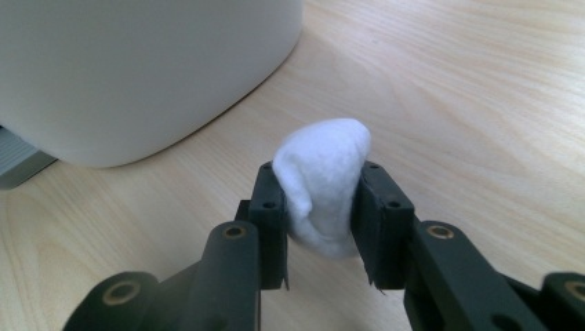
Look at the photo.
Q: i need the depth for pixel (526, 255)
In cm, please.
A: 11.9 centimetres.
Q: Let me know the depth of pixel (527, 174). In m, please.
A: 0.137 metres.
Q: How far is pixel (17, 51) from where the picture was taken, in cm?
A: 9.9 centimetres.
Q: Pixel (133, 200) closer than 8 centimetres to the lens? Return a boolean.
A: False
